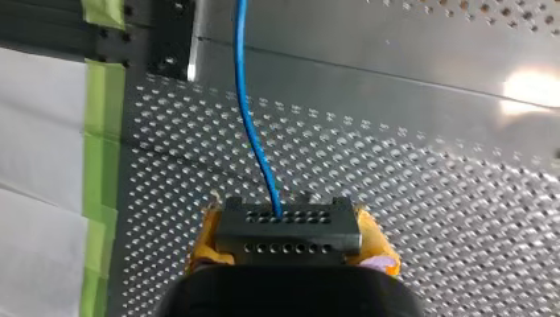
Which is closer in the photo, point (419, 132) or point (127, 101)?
point (419, 132)

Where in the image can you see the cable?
(251, 126)

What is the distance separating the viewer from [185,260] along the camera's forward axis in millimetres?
542

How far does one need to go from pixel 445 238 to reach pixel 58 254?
1.747 feet

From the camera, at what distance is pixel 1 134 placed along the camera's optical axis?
540 mm

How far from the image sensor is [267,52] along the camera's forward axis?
1.437 feet

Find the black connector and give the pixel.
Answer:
(291,242)

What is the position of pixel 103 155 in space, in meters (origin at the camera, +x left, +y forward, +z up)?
(0.231, 0.517, 0.019)

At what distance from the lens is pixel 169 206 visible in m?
0.520

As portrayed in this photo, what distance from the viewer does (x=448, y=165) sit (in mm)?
437

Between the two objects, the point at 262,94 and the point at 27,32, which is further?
the point at 27,32

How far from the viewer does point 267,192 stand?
1.598 ft

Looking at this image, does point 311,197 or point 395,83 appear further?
point 311,197

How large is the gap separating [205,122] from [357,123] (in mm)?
179

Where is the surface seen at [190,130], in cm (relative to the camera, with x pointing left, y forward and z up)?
(11.0, 48.2, 4.8)

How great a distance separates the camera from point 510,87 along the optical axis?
40.1cm

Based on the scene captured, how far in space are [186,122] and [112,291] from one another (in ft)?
0.945

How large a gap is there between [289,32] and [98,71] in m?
0.239

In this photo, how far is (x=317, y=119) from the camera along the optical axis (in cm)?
44.8
